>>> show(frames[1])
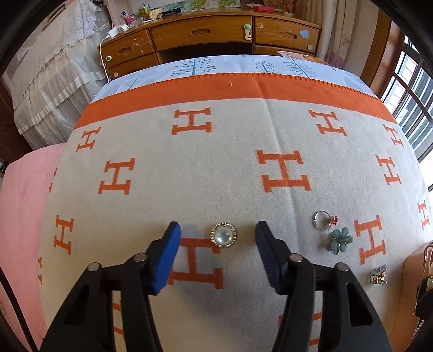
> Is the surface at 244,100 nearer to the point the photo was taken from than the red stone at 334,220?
No.
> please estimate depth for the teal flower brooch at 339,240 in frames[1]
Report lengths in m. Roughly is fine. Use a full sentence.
The camera sees the teal flower brooch at 339,240 in frames[1] at a depth of 0.10 m.
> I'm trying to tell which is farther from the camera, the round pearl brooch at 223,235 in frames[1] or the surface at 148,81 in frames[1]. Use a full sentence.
When the round pearl brooch at 223,235 in frames[1] and the surface at 148,81 in frames[1] are compared by camera distance, the farther is the surface at 148,81 in frames[1].
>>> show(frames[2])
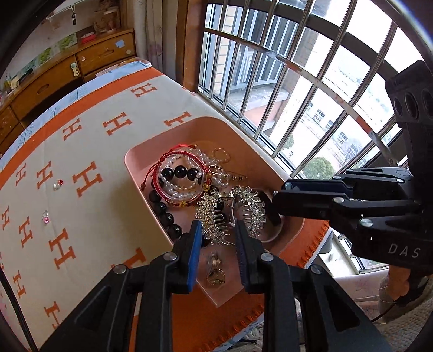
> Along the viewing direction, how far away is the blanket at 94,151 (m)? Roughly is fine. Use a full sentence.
The z-distance from the camera to the blanket at 94,151 is 0.21 m.
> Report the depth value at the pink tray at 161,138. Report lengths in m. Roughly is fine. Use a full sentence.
The pink tray at 161,138 is at a depth of 0.18 m.
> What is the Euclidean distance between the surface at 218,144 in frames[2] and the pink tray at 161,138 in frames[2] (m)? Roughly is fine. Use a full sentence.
The Euclidean distance from the surface at 218,144 in frames[2] to the pink tray at 161,138 in frames[2] measures 0.08 m.
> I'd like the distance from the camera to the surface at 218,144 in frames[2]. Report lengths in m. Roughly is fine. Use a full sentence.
The picture puts the surface at 218,144 in frames[2] at a depth of 0.23 m.
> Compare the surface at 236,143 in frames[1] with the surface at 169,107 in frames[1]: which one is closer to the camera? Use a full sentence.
Comparing how far the surface at 236,143 in frames[1] and the surface at 169,107 in frames[1] are from the camera, the nearer is the surface at 236,143 in frames[1].
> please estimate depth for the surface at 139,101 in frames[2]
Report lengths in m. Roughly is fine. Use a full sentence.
The surface at 139,101 in frames[2] lies at roughly 0.27 m from the camera.
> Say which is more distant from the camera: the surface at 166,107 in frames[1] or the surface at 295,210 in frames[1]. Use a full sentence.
Of the surface at 166,107 in frames[1] and the surface at 295,210 in frames[1], the one farther from the camera is the surface at 166,107 in frames[1].
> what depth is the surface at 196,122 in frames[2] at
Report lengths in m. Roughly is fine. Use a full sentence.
Relative to the camera, the surface at 196,122 in frames[2] sits at a depth of 0.20 m.
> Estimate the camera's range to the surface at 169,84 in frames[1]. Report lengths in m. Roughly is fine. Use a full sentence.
The estimated depth of the surface at 169,84 in frames[1] from the camera is 0.23 m.
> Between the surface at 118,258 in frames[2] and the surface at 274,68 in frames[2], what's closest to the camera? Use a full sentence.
Between the surface at 118,258 in frames[2] and the surface at 274,68 in frames[2], the lens is nearest to the surface at 118,258 in frames[2].
